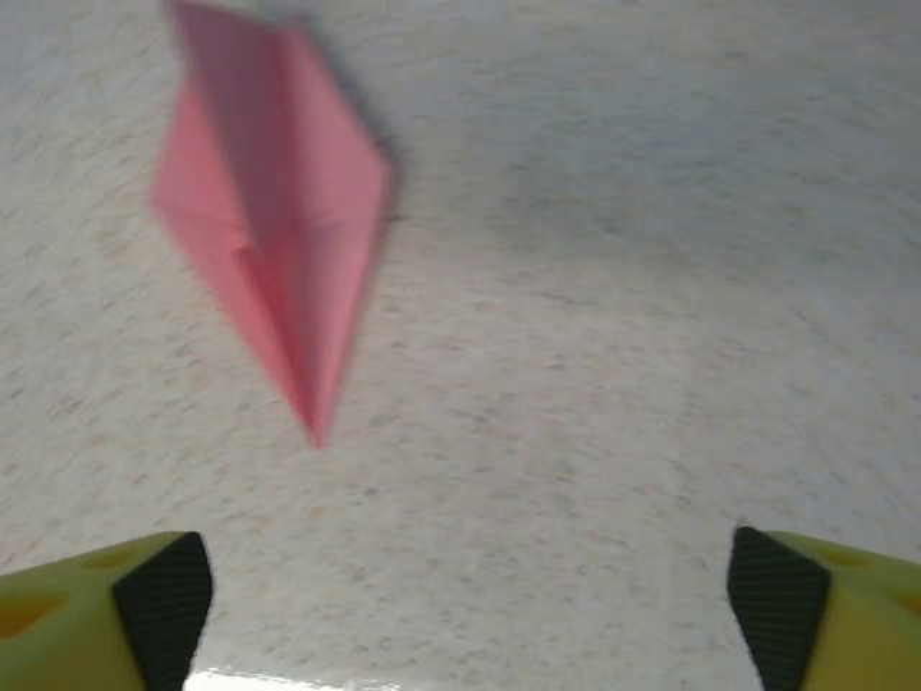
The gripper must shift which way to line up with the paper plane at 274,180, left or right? left
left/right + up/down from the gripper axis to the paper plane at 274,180 left: 89 mm / up: 29 mm
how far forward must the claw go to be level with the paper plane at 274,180 196 mm
